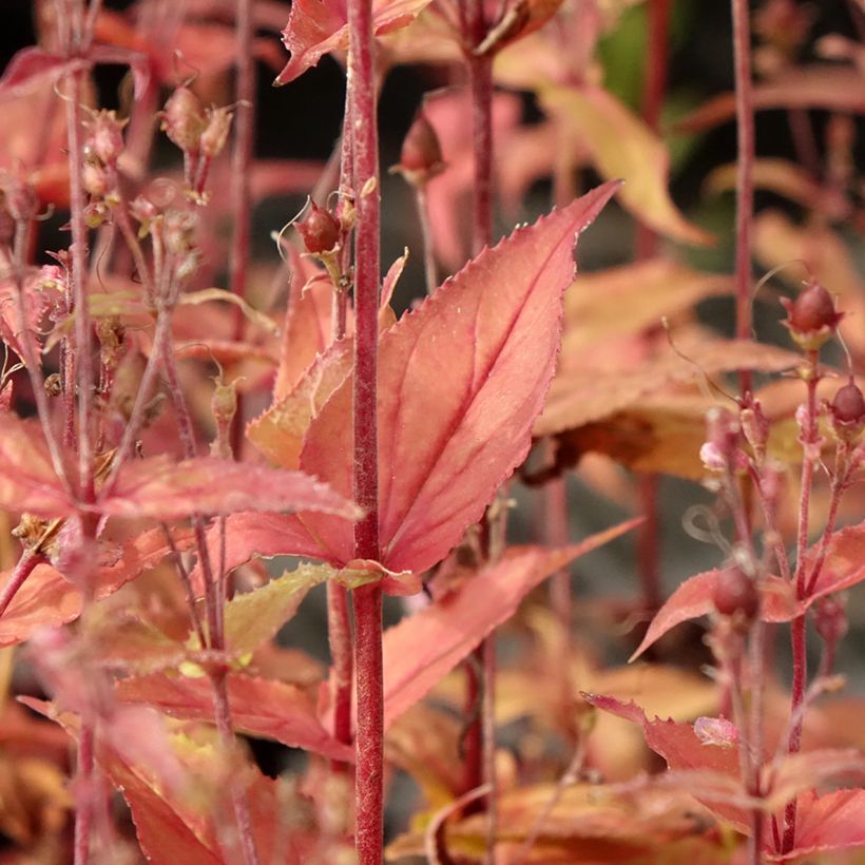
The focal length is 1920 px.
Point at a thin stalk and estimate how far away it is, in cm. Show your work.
Location: (800, 575)
Endpoints: (787, 849), (812, 351)
Size in pixels = sqrt((812 - 787)^2 + (849 - 351)^2) = 499 px
Actual size ≈ 7.3 cm
Depth = focal length * actual size / size in pixels = 1920 * 7.3 / 499 = 28.1 cm
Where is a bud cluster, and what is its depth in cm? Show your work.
Location: (101, 165)
Endpoints: (97, 227), (107, 111)
Size in pixels = sqrt((107 - 97)^2 + (227 - 111)^2) = 116 px
Actual size ≈ 1.6 cm
Depth = focal length * actual size / size in pixels = 1920 * 1.6 / 116 = 26.5 cm
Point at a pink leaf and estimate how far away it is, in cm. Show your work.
Location: (456, 392)
Endpoints: (345, 560), (608, 184)
Size in pixels = sqrt((608 - 345)^2 + (560 - 184)^2) = 459 px
Actual size ≈ 6.8 cm
Depth = focal length * actual size / size in pixels = 1920 * 6.8 / 459 = 28.4 cm
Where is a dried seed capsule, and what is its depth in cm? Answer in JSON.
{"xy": [184, 119], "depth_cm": 27.1}
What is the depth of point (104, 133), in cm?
26.5
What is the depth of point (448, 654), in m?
0.316
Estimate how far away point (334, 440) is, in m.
0.281
